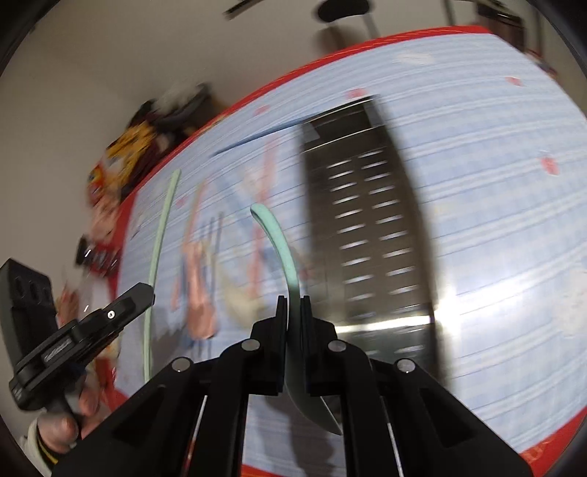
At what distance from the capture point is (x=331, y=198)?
0.229m

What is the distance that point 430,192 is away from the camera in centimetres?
17.6

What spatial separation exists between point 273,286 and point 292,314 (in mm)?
113

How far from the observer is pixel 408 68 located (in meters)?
0.227

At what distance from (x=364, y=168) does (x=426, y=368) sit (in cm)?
19.8

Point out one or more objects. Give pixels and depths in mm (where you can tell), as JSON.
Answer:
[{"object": "chopstick", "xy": [161, 235]}, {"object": "green spoon", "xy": [279, 242], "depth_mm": 137}, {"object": "steel tray", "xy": [367, 220], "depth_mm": 201}]

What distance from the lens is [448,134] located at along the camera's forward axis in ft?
0.579

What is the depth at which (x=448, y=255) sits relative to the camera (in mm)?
153

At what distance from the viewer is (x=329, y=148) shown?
24.9 cm

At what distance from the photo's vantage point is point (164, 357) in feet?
0.961

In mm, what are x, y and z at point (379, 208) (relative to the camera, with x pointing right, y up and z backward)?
(82, 33, -198)

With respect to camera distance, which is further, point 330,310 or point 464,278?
point 330,310

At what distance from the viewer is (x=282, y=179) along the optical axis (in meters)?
0.273

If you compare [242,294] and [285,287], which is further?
[242,294]

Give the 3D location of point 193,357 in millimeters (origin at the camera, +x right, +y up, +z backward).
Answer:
(-134, -155, -260)

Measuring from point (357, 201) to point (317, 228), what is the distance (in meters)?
0.048

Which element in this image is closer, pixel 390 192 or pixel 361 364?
pixel 361 364

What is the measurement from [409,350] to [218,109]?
1.337 metres
